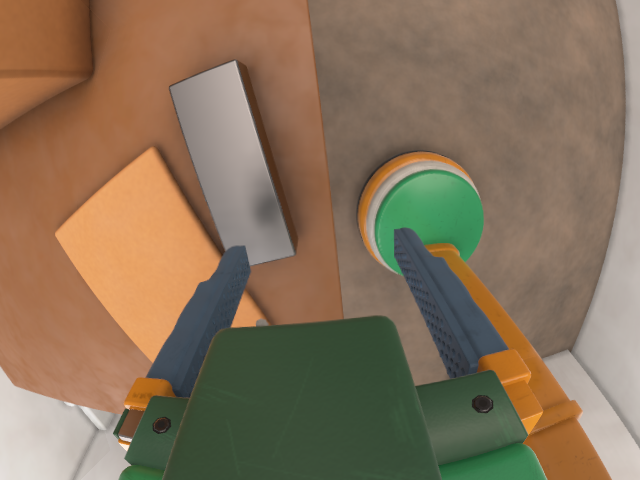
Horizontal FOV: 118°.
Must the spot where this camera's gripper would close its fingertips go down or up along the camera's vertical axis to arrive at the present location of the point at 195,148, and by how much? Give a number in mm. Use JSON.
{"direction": "up", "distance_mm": 66}

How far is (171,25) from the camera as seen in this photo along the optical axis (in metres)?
0.175

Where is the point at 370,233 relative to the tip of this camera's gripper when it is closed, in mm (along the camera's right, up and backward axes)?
(151, 25, -750)

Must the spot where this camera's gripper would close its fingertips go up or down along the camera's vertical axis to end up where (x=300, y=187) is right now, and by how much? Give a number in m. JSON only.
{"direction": "up", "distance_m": 0.045}

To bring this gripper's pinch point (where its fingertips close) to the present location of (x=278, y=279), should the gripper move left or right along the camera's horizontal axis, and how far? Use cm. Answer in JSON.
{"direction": "left", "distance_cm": 3.6}

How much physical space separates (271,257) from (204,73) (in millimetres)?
134

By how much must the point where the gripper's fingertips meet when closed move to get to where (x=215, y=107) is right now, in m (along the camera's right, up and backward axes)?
(-0.066, 0.090, -0.008)

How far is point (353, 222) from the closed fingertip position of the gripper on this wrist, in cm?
91.4

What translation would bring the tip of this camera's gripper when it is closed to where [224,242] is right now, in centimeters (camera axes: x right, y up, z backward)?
(-6.8, 0.4, -4.5)

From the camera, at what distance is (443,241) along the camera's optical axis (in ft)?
2.903

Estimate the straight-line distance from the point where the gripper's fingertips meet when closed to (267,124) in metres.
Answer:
0.105

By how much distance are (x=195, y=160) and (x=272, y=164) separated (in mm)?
53

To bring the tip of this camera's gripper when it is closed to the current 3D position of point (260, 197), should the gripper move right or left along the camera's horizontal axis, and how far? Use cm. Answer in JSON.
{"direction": "left", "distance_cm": 4.0}

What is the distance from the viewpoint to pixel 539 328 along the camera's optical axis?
51.81 inches

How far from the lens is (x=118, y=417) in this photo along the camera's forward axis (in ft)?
4.440

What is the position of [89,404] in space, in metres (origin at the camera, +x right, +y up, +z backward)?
(-0.380, -0.271, -0.361)

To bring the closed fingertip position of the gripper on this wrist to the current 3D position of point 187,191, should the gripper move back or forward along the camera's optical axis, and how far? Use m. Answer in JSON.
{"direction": "forward", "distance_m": 0.060}

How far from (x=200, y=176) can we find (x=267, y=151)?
0.158 ft

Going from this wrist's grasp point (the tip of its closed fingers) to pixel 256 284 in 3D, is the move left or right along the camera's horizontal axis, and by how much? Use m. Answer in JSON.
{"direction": "left", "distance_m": 0.055}

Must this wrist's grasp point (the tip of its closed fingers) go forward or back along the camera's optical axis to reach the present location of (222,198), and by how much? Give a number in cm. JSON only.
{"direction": "forward", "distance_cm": 3.2}
